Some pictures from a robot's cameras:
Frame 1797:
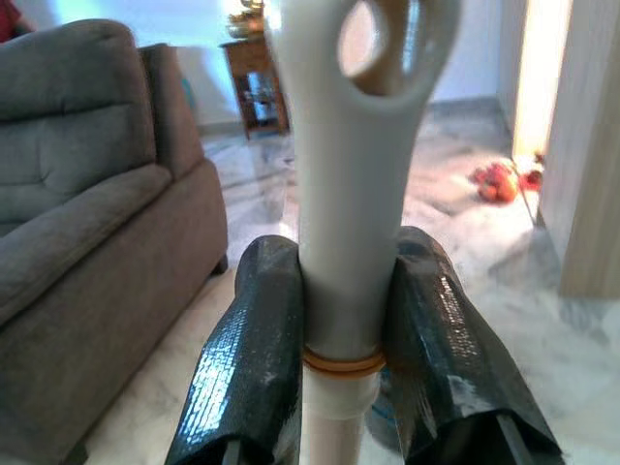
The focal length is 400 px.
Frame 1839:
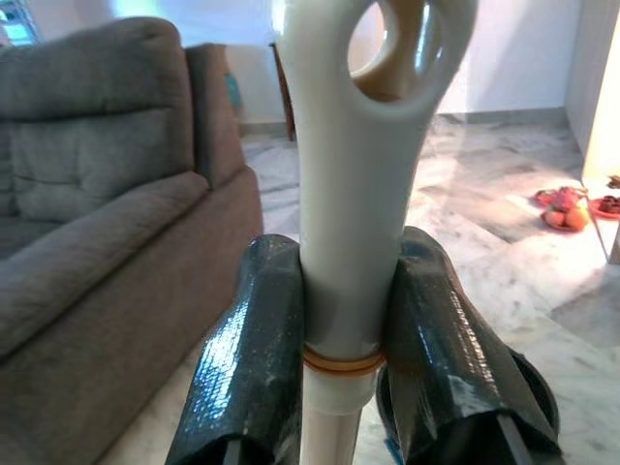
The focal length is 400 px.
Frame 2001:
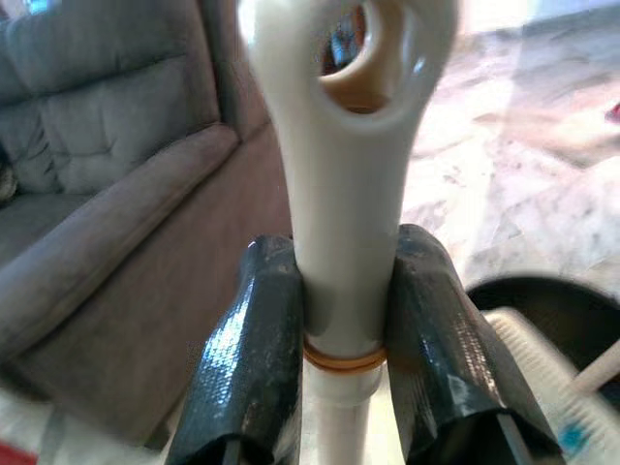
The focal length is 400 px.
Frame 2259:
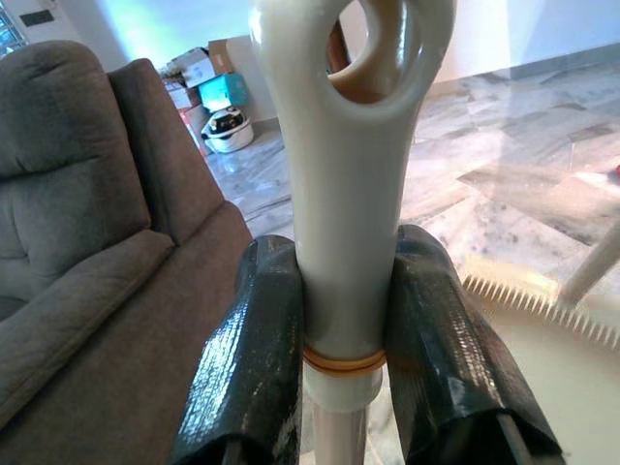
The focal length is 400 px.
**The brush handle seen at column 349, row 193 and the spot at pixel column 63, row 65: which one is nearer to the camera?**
It's the brush handle seen at column 349, row 193.

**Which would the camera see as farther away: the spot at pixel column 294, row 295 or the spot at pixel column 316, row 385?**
The spot at pixel column 316, row 385 lies farther out.

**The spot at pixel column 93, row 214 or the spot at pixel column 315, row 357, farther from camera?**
Probably the spot at pixel column 93, row 214.

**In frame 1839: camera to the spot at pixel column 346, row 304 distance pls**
About 8.0 centimeters from the camera.

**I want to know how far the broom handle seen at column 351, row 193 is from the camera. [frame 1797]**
Somewhere near 6.7 centimeters.

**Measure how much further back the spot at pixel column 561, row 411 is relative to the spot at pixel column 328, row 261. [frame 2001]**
Close to 30.2 centimeters.

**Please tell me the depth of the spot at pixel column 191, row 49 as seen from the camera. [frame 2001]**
It's roughly 90.6 centimeters from the lens.

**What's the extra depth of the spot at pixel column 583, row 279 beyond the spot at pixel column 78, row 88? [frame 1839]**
The spot at pixel column 583, row 279 is 22.8 centimeters farther back.

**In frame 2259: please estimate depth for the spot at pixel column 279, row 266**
Looks like 7.7 centimeters.

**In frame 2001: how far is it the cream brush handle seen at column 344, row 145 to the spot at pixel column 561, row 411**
Looks like 43.4 centimeters.

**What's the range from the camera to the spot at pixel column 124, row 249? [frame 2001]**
Looks like 79.6 centimeters.

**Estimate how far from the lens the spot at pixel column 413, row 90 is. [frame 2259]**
It's about 6.5 centimeters away.

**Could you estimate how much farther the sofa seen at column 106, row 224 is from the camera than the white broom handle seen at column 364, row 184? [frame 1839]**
That's about 80.4 centimeters.

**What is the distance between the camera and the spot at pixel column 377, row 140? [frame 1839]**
6.3 centimeters, roughly.

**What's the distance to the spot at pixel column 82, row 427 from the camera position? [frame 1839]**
It's 83.8 centimeters away.

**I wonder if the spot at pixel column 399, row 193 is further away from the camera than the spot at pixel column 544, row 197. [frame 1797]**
Nope.

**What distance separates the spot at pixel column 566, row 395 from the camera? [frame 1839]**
Somewhere near 91.8 centimeters.

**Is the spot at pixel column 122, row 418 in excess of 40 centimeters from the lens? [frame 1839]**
Yep.

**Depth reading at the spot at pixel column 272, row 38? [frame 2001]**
That's 7.3 centimeters.

